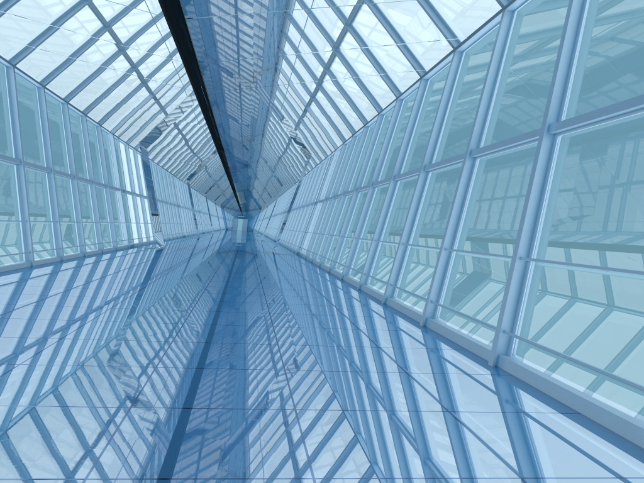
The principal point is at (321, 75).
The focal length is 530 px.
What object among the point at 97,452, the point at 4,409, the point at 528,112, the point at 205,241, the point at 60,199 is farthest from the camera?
the point at 528,112

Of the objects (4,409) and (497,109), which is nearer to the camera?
(4,409)

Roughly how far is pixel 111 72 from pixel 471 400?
9011 mm

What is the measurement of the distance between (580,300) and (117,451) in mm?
38765

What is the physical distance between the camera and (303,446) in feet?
9.20

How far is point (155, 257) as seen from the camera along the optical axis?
16419 millimetres

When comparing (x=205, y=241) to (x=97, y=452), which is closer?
(x=97, y=452)

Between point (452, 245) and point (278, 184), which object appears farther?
point (278, 184)

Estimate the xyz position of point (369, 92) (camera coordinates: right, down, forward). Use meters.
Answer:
(1.13, 0.41, 12.65)

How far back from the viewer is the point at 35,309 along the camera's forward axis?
6.39 metres

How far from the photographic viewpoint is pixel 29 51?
10.7 meters

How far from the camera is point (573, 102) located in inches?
1579

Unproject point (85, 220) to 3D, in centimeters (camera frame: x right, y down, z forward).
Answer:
(-1323, 811, 2983)

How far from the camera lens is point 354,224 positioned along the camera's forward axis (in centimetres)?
2494

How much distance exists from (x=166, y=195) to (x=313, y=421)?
3411 cm

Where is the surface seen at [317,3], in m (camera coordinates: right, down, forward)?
(-0.06, -0.92, 6.83)

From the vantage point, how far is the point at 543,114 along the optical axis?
38012mm

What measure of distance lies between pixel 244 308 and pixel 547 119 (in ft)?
15.6

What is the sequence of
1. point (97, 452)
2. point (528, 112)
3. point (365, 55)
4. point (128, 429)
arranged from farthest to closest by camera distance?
point (528, 112) → point (365, 55) → point (128, 429) → point (97, 452)

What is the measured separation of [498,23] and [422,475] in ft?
23.1

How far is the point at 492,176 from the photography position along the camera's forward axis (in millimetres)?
31862

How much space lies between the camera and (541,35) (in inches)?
1643

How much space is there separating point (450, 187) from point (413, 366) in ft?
80.8
